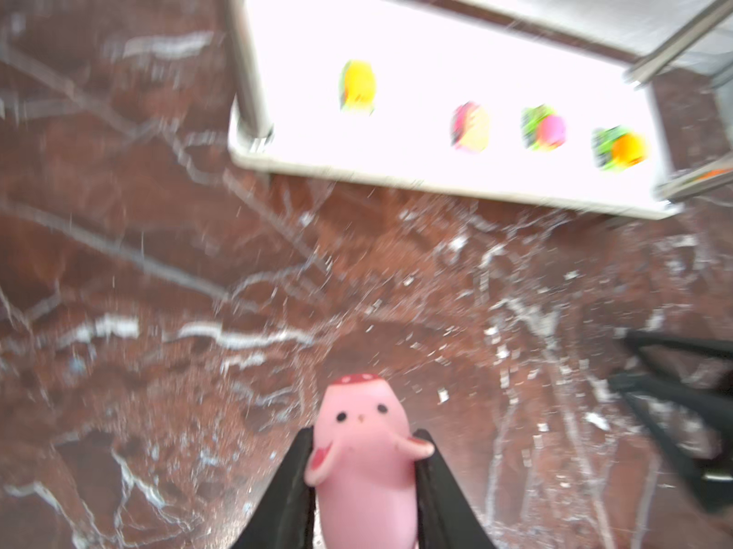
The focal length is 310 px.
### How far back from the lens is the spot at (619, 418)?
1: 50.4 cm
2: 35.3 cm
2

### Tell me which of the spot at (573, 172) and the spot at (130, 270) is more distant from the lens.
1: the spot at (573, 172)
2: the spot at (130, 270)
1

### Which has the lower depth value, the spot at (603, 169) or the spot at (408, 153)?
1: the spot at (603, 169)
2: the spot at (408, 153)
2

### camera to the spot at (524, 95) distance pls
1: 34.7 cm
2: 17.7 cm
1

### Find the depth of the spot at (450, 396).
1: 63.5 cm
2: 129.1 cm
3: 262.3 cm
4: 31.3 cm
4

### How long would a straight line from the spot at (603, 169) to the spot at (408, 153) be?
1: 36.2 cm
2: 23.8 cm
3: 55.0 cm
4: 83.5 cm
2

